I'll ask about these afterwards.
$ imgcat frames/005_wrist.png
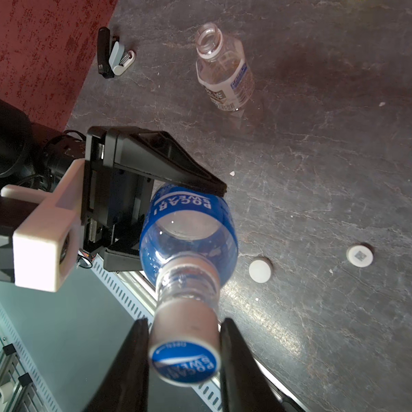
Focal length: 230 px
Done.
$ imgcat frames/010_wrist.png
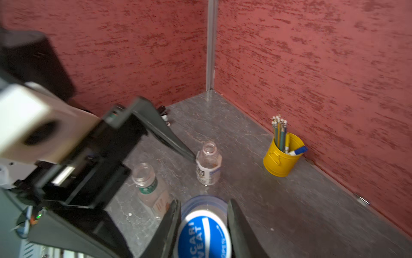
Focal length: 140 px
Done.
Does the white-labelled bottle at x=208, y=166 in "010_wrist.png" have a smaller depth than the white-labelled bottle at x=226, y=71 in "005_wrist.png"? Nope
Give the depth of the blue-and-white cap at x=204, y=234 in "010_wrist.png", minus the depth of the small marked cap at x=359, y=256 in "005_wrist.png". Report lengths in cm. -26.0 cm
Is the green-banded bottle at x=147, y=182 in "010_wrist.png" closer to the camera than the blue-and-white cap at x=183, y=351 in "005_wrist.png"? Nope
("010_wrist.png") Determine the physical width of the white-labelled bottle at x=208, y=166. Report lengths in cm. 5.9 cm
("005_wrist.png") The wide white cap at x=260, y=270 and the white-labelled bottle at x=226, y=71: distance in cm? 29.6 cm
